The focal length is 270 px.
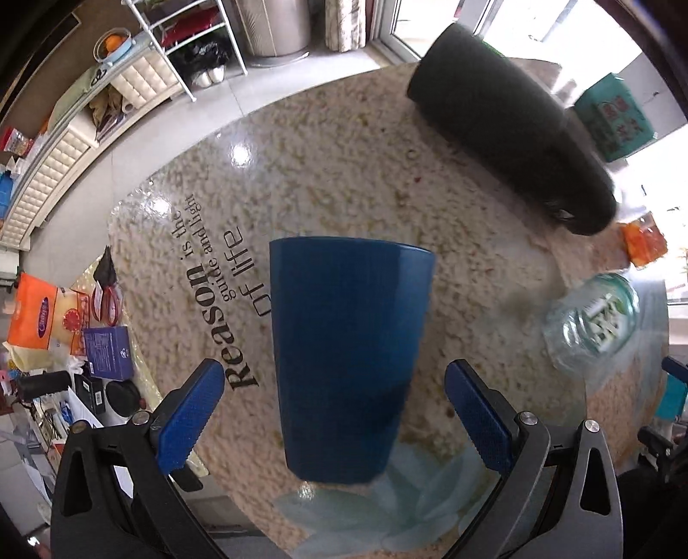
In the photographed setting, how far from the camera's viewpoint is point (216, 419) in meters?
0.15

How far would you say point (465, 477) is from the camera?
0.503 feet

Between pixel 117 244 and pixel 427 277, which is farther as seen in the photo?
pixel 117 244

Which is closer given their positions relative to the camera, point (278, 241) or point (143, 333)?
point (278, 241)

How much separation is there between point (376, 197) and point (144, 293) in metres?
0.18

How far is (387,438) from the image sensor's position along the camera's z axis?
108 mm

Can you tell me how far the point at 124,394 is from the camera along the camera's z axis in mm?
399

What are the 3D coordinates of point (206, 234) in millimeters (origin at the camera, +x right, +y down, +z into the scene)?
(-91, -36, 162)

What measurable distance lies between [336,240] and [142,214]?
178 mm

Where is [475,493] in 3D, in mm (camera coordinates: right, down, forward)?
(119, 180, 152)

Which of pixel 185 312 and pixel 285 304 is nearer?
pixel 285 304

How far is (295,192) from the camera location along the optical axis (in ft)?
0.54

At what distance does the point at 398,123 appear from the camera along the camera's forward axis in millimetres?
168

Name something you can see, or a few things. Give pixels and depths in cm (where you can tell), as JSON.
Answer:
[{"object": "clear green-labelled bottle", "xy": [591, 323]}, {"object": "blue plastic cup", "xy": [348, 357], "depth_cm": 9.5}, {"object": "round table", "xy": [344, 172], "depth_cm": 16.5}, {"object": "black flask", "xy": [512, 129], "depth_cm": 11.2}]

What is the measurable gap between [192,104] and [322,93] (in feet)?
4.42

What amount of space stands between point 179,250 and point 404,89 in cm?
21.8

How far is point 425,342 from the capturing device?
0.523 ft

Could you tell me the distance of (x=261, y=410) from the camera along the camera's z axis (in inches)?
6.14
